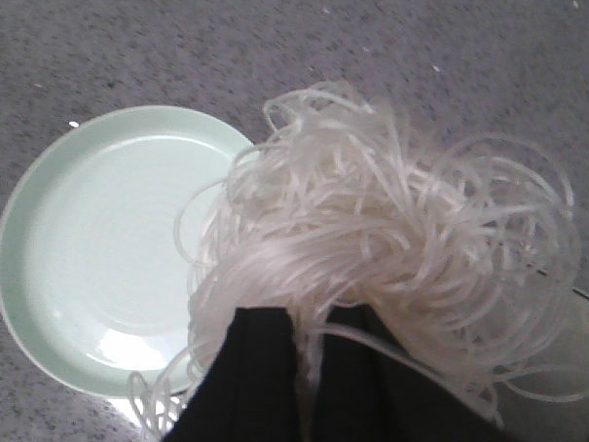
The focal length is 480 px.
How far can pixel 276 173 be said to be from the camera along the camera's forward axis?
0.153 m

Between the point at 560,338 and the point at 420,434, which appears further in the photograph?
the point at 560,338

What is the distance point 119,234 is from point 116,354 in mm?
76

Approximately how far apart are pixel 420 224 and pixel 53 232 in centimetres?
26.3

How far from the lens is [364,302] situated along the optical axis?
118 mm

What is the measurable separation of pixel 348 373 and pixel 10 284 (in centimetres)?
27.4

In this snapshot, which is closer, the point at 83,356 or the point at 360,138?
the point at 360,138

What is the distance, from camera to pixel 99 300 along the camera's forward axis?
11.82 inches

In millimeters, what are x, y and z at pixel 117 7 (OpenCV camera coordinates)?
(-141, -170, 381)

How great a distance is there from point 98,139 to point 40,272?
0.095m

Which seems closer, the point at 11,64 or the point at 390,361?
the point at 390,361

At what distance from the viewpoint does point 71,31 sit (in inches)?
14.77

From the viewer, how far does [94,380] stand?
10.78 inches

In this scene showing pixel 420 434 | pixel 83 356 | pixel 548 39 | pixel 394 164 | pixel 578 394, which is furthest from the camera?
pixel 548 39

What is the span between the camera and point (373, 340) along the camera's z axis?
0.094 meters

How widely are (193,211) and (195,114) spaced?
66 mm

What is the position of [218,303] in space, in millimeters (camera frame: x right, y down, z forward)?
(-22, 24, 140)

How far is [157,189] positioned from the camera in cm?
32.3

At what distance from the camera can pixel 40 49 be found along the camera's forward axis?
371 millimetres

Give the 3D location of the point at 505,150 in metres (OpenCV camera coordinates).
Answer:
(0.144, -0.048, 0.328)

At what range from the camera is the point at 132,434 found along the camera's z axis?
0.913ft

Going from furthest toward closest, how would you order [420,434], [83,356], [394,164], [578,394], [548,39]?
[548,39], [83,356], [578,394], [394,164], [420,434]

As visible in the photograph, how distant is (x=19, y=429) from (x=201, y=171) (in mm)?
187
